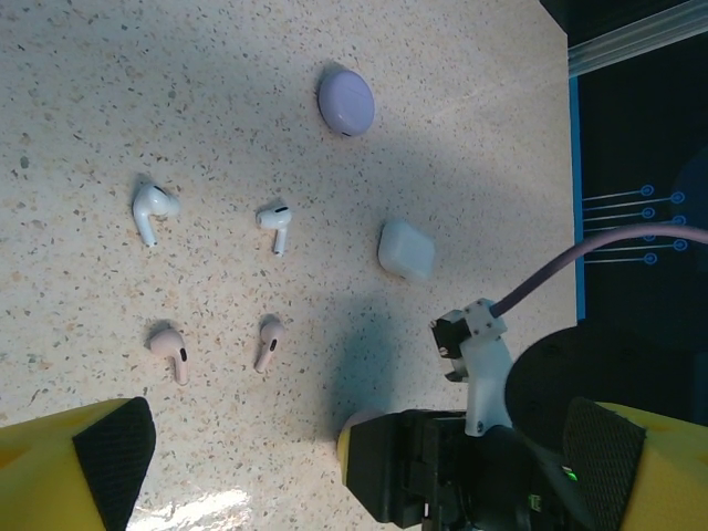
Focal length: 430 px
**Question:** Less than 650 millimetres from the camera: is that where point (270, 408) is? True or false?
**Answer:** True

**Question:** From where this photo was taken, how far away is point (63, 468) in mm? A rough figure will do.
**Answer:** About 69 millimetres

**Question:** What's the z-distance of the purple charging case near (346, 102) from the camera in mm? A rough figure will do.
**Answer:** About 318 millimetres

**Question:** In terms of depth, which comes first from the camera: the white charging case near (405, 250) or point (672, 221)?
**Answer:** The white charging case near (405, 250)

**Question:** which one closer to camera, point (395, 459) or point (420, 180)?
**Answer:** Point (395, 459)

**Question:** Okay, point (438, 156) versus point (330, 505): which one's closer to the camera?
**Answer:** Point (330, 505)

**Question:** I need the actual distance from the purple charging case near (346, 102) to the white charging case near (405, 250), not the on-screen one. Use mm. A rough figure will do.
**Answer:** About 124 millimetres

